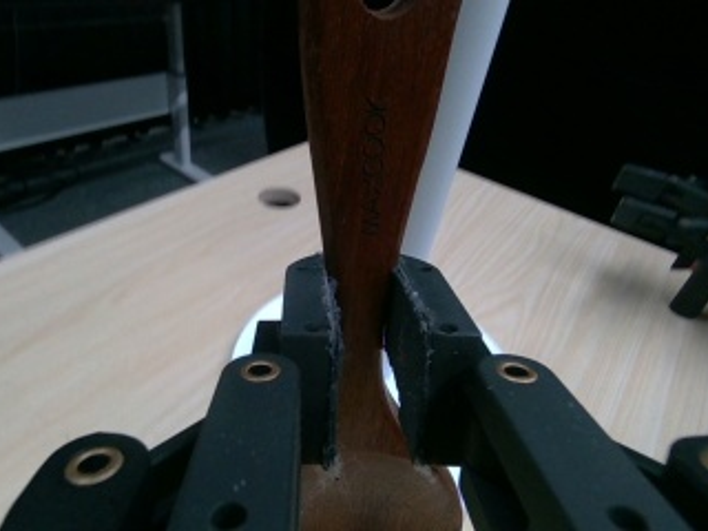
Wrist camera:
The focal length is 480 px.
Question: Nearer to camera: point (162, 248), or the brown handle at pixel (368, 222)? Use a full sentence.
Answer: Comparing point (162, 248) and the brown handle at pixel (368, 222), the smaller distance from the camera belongs to the brown handle at pixel (368, 222).

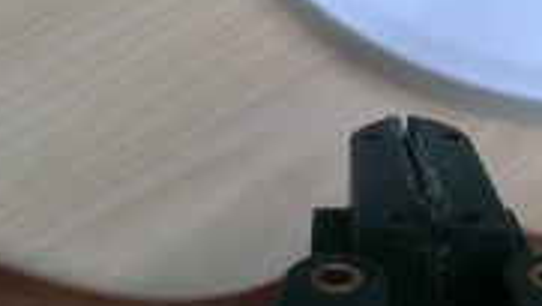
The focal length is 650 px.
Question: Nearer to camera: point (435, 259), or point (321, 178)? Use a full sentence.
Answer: Comparing point (435, 259) and point (321, 178), the smaller distance from the camera belongs to point (435, 259).

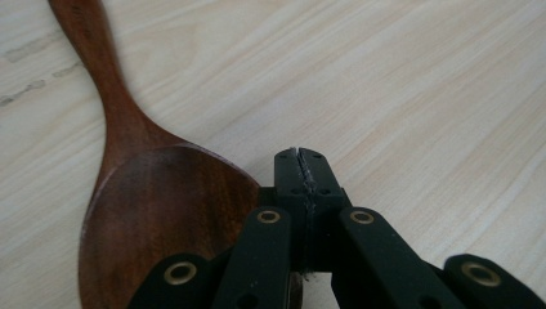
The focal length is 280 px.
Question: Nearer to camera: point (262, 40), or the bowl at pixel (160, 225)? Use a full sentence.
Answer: Comparing point (262, 40) and the bowl at pixel (160, 225), the smaller distance from the camera belongs to the bowl at pixel (160, 225).

